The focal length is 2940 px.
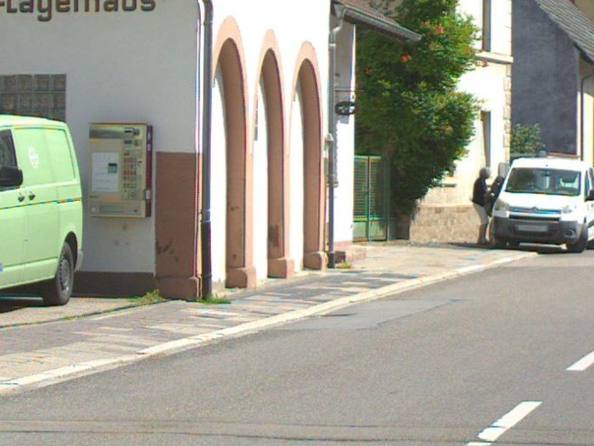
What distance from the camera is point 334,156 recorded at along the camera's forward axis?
42.6 metres

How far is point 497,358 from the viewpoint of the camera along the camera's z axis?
24.1 m

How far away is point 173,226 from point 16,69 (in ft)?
8.44

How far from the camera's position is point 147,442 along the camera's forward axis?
1633cm

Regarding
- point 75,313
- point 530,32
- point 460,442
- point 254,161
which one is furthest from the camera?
point 530,32

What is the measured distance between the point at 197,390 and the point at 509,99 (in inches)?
1705

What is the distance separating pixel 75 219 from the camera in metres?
29.9

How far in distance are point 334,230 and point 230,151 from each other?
1020cm

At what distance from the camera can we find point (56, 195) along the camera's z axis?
1151 inches

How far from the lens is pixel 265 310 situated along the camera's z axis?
102 feet

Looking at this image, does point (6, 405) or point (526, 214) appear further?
point (526, 214)

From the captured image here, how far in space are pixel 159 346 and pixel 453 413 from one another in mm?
7491

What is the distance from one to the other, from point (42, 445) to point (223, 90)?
54.3 ft

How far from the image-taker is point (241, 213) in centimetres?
3524

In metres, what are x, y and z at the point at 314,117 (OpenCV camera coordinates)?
(0.23, -1.41, 39.67)

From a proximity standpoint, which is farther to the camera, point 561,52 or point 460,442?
point 561,52

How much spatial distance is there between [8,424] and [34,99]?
16.1 m

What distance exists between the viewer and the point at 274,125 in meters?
36.1

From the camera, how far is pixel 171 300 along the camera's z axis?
104ft

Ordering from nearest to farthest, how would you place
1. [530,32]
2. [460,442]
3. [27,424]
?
[460,442] → [27,424] → [530,32]

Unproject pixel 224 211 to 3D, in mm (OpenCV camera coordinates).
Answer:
(-808, -124, 32574)

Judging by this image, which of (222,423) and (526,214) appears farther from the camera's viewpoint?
(526,214)

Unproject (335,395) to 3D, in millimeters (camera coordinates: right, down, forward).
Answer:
(260, 1158, 19849)
